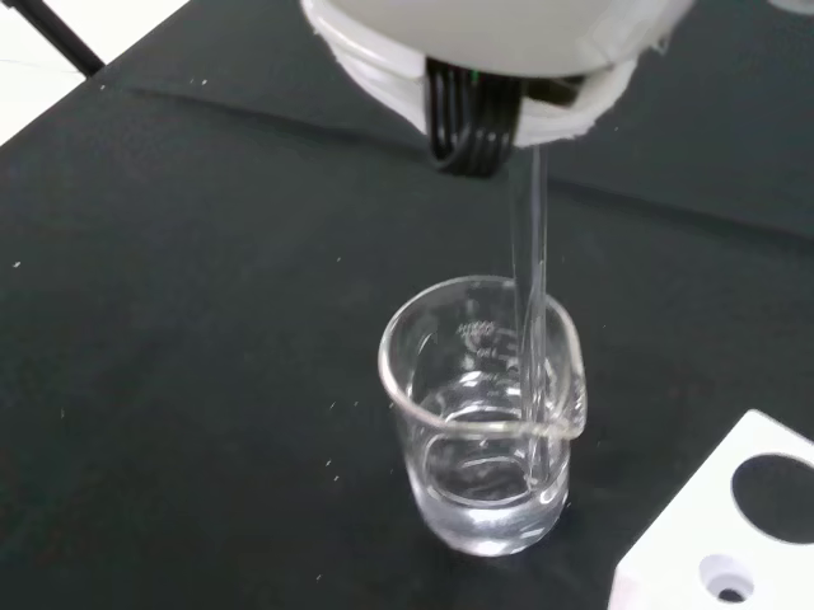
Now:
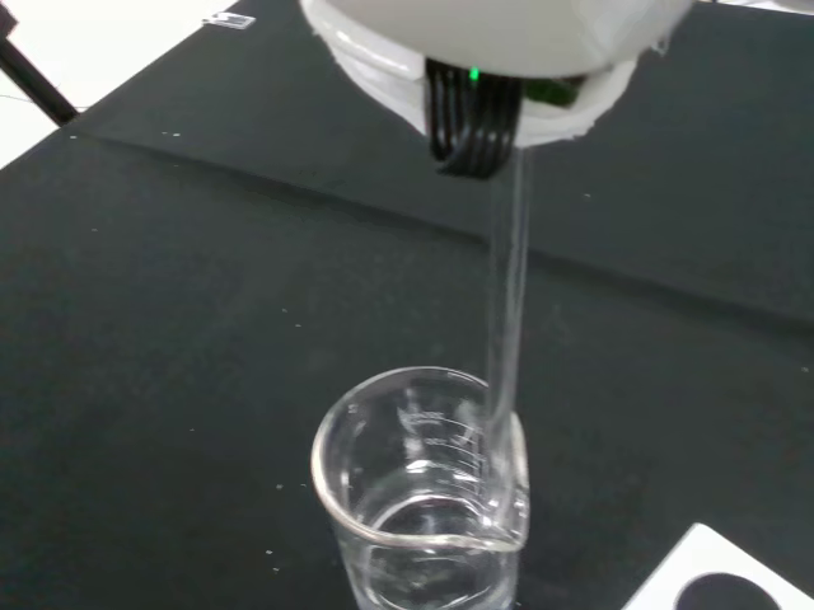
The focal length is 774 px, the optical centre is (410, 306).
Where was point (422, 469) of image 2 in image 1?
[475, 381]
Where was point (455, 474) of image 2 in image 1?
[506, 387]
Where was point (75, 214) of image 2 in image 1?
[112, 160]
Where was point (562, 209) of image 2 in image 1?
[593, 139]
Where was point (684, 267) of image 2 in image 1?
[716, 191]
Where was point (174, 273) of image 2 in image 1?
[215, 213]
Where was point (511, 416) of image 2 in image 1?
[567, 316]
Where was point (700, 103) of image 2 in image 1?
[725, 33]
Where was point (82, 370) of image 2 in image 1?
[133, 305]
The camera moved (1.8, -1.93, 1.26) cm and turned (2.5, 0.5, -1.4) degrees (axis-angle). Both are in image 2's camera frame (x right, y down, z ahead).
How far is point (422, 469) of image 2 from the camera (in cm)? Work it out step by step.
Same point in image 1: (475, 381)
Lens distortion: small
Without the rotation = (475, 381) rotated by (-2.5, -0.5, 1.4) degrees = (466, 417)
Shift in y = 417 - 469 = -52 px
Pixels from centre = 417 - 306 = 111 px
Depth = (focal length * move down - pixels from centre * move ahead) / shift = (774 * (-1.93) - 111 * 1.26) / (-52) = (-1493.82 - 139.86) / (-52) = -1633.68 / (-52) = 31.4 cm
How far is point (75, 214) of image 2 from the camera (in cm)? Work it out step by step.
Same point in image 1: (112, 160)
Lens distortion: small
Without the rotation = (112, 160) rotated by (-2.5, -0.5, 1.4) degrees = (110, 187)
Shift in x = 110 - 75 = 35 px
Pixels from centre = 110 - 410 = -300 px
Depth = (focal length * move right - pixels from centre * move ahead) / shift = (774 * 1.8 - (-300) * 1.26) / 35 = (1393.2 - (-378)) / 35 = 1771.2 / 35 = 50.6 cm
